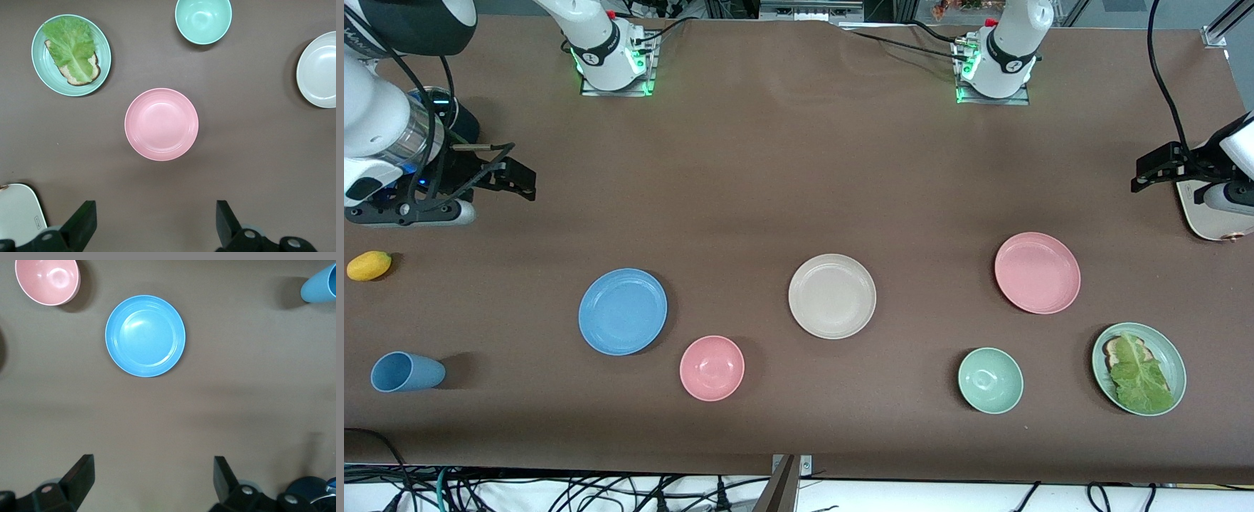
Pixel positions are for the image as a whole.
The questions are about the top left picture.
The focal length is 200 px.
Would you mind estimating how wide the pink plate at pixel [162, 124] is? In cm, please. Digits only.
19.8
